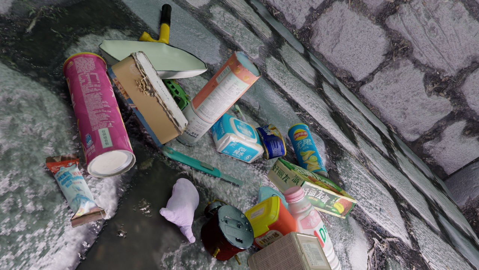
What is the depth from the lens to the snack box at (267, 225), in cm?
66.4
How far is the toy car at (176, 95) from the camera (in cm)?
78.1
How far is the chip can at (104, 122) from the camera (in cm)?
55.4
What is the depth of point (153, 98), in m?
0.608
